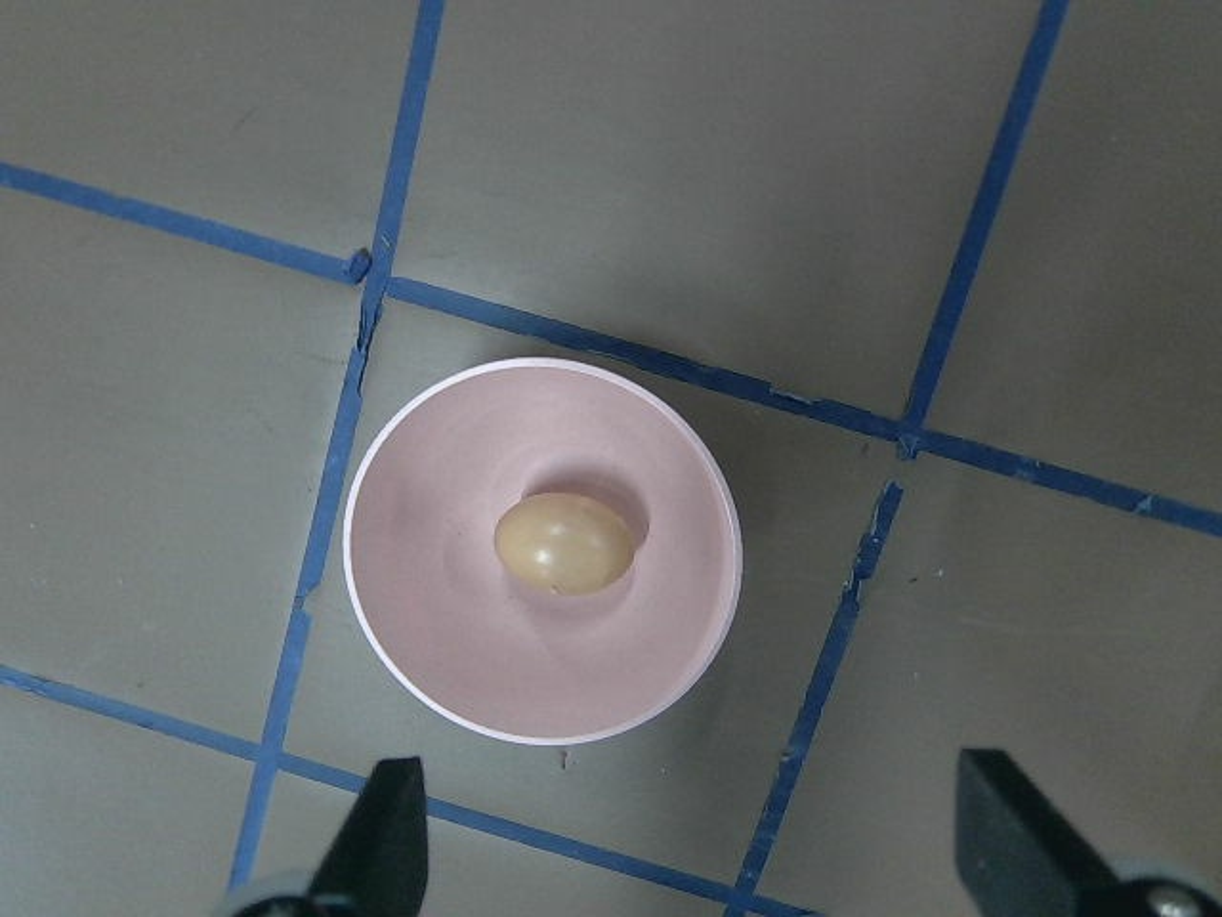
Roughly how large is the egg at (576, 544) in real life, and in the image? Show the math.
True size ≈ 5.7 cm
Endpoints: (495, 544), (632, 544)
Size in pixels = 632 − 495 = 137 px
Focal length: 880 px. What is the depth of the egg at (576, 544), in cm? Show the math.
Distance from the camera = focal length × true size / size in pixels = 880 × 5.7 / 137 = 36.6 cm
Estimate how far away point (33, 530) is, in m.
0.404
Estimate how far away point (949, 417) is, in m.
0.364
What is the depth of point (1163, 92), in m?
0.333
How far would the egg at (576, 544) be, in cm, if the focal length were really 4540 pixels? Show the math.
Distance from the camera = focal length × true size / size in pixels = 4540 × 5.7 / 137 = 188.9 cm
